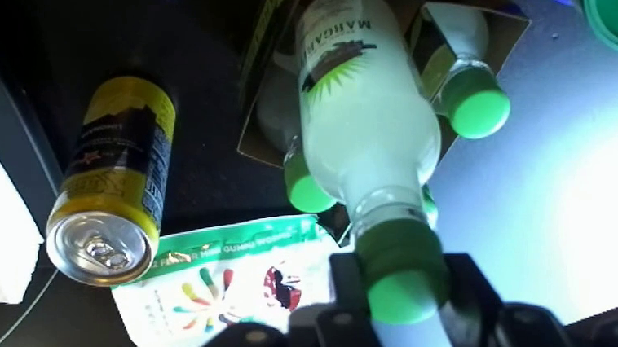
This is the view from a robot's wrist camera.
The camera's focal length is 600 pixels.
How much distance separates the camera from the surface at [137, 163] in millimetres?
about 331mm
Point to any cap, then give the depth in millimetres.
[400, 263], 154mm
How far apart, point to point, are the surface at [59, 154] and the surface at [524, 174] in millimetres?
about 364mm
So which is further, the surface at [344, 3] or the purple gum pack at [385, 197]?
I can't answer that: there isn't a purple gum pack in the photo.
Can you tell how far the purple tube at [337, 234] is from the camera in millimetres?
I don't see a purple tube.
